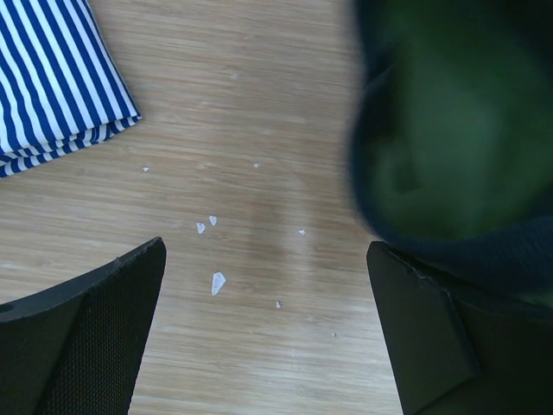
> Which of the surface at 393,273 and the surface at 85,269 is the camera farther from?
The surface at 85,269.
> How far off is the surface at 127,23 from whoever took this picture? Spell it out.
Twenty-six centimetres.
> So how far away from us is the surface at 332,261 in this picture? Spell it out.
Twenty-five centimetres.
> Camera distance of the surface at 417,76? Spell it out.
Twenty-five centimetres.
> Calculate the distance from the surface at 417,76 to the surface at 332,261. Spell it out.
Fifteen centimetres.
